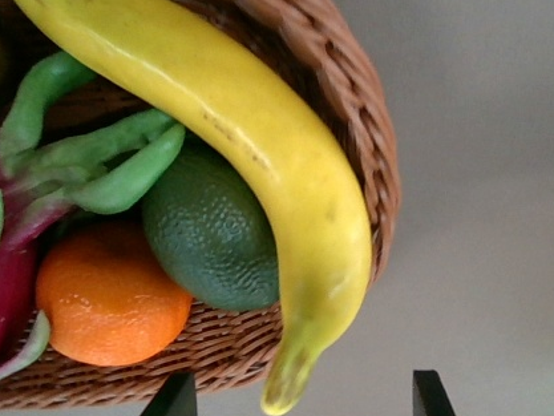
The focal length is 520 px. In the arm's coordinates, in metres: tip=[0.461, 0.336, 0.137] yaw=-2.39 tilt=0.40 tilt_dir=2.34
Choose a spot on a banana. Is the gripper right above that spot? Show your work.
Banana: at (138, 39)
Going straight down, the gripper lands at: (306, 321)
Gap right in the picture ~ -0.057 m
Gap up in the picture ~ 0.094 m
Picture right, in the arm's axes = (cos(yaw), sin(yaw)) = (cos(-2.39), sin(-2.39)) = (-0.731, -0.683)
Picture up, in the arm's axes = (-sin(yaw), cos(yaw)) = (0.683, -0.731)
Move = gap right * picture right + gap up * picture up = -0.057 * (-0.731, -0.683) + 0.094 * (0.683, -0.731) = (0.106, -0.030) m
Goal = tip + move = (0.461, 0.336) + (0.106, -0.030) = (0.567, 0.306) m
Length of the move = sqrt(0.106**2 + (-0.030)**2) = 0.110 m
Lined up (within 0.02 m)? 0.110 >= 0.02, so no
